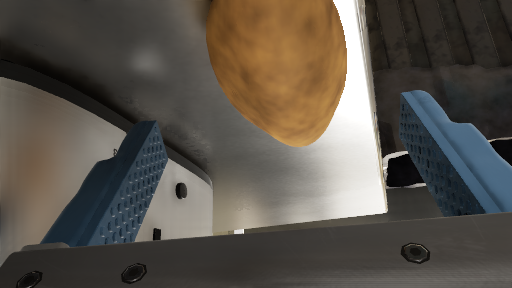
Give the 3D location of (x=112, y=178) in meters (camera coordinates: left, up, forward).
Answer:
(0.046, -0.011, 0.127)

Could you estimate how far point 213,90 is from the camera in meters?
0.24

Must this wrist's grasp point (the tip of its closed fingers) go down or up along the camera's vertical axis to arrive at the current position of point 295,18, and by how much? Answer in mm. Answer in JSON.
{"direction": "up", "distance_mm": 36}

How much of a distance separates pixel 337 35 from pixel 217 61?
0.05 meters

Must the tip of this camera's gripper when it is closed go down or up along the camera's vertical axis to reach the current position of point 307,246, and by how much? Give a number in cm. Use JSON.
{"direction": "down", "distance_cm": 2.6}

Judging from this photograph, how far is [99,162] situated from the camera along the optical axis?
0.451 feet

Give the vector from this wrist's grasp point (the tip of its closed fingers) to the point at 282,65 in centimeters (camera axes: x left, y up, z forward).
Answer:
(-0.1, 2.2, -1.7)

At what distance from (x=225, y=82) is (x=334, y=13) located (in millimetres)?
56

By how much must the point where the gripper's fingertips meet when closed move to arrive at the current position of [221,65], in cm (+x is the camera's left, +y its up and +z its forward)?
(2.4, 2.7, 0.8)

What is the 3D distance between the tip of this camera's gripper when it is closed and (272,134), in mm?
30

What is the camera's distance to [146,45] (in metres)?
0.20

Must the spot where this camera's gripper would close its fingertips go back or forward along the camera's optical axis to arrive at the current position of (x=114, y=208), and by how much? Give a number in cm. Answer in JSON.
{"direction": "back", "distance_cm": 4.6}

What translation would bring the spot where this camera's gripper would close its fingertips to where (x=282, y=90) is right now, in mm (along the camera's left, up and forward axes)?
(-2, 14, -7)

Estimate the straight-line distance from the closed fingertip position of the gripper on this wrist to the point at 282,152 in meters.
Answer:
0.19

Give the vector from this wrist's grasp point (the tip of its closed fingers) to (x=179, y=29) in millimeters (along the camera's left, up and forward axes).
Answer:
(46, 48, 27)

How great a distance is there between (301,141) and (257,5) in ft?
0.26

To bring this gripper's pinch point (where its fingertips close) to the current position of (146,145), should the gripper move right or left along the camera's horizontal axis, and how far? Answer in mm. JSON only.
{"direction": "left", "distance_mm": 50}

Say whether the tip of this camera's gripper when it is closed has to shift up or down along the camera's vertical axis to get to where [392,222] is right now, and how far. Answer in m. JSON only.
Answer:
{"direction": "down", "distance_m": 0.022}

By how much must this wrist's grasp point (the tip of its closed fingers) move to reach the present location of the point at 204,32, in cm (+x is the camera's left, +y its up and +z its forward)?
(3.4, 4.8, 3.0)

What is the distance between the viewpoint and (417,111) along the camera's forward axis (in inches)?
5.44
